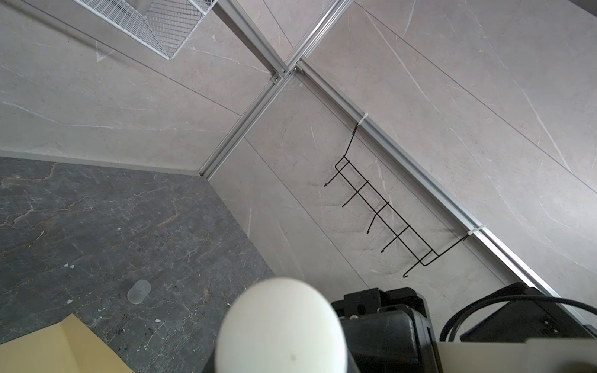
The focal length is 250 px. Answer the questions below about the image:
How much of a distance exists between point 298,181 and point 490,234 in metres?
0.492

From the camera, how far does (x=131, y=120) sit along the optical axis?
1.733 feet

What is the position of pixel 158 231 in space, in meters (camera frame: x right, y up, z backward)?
(-0.299, -0.088, -0.510)

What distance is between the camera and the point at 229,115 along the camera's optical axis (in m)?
0.767

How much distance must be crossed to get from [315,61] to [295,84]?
90mm

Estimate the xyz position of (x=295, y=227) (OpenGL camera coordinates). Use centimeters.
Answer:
(-1.4, -12.0, -78.7)

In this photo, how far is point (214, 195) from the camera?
78.8 cm

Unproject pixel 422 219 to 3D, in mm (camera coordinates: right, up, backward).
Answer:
(319, -80, -671)

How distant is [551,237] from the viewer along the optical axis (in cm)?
59.0

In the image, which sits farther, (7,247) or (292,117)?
(292,117)

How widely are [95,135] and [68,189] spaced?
129 mm

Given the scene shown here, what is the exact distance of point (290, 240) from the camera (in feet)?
2.599

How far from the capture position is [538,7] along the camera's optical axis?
0.607 metres

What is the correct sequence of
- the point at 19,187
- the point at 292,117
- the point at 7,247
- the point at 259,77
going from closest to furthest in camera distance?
the point at 7,247 < the point at 19,187 < the point at 259,77 < the point at 292,117

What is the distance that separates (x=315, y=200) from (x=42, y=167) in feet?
2.038

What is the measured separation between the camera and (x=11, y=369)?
9.27 inches

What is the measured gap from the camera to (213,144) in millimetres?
814

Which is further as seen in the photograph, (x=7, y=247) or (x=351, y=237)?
(x=351, y=237)

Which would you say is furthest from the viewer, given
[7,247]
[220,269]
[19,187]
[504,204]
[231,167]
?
[231,167]

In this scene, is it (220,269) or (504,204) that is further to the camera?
(504,204)

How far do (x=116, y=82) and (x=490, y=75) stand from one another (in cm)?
83.2

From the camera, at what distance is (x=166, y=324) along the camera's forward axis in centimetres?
38.8

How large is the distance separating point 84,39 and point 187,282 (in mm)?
426
